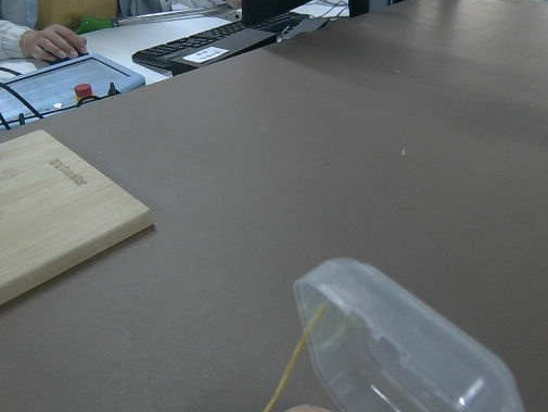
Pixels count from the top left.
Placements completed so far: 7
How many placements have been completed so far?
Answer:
Seven placements have been completed so far.
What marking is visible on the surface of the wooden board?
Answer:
Small dark lettering
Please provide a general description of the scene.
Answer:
A brown tabletop fills most of the view, with a light wooden board on the left and a clear plastic container in the foreground. In the background, a person's hand rests near a blue-framed device with a red button, beside a black laptop.
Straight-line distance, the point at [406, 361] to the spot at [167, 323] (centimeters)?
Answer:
17.8 cm
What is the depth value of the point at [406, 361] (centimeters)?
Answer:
26.9 cm
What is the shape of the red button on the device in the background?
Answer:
Round
